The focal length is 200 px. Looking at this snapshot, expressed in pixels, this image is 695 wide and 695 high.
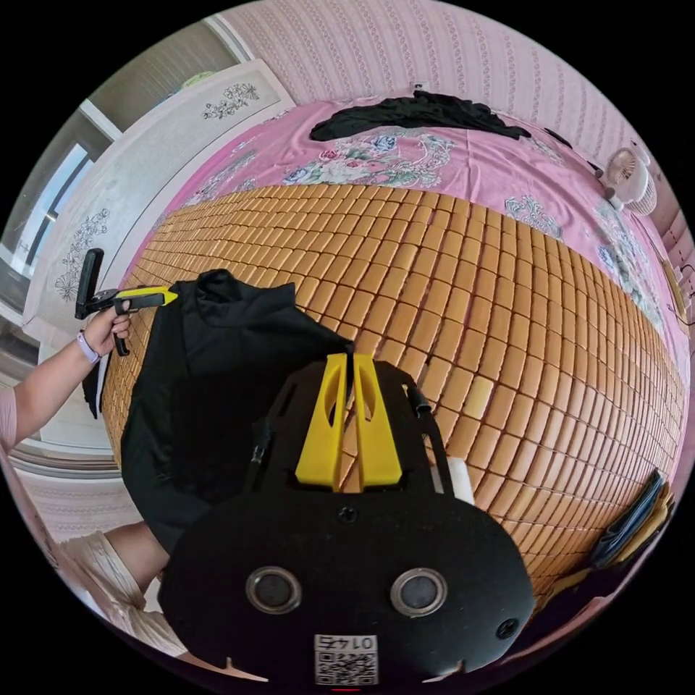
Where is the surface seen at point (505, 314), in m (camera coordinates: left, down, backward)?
(-0.176, -0.045, -0.181)

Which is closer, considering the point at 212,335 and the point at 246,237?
the point at 212,335

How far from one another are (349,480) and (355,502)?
0.540 feet

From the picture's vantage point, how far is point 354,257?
0.25m

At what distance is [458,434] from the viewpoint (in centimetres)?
16.9

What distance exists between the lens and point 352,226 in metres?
0.26

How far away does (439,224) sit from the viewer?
0.23 meters

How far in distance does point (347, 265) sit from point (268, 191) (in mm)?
332

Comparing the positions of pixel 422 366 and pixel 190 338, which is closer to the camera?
pixel 422 366

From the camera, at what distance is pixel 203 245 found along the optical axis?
1.207 feet

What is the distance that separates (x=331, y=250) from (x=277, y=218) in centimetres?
16.0

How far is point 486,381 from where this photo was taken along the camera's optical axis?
17.3 cm

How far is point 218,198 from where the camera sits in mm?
436

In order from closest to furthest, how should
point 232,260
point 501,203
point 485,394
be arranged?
1. point 485,394
2. point 501,203
3. point 232,260

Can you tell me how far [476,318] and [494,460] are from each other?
0.15m

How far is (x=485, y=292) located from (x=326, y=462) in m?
0.24

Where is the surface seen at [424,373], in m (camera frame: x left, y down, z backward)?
(-0.078, 0.018, -0.191)

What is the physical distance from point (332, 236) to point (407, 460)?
299mm

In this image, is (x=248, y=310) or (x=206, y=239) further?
(x=206, y=239)

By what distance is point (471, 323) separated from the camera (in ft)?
0.62

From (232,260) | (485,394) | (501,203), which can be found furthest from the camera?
(232,260)

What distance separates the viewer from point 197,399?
254mm

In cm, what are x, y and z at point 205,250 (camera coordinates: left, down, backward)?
(31.6, -23.6, -35.8)
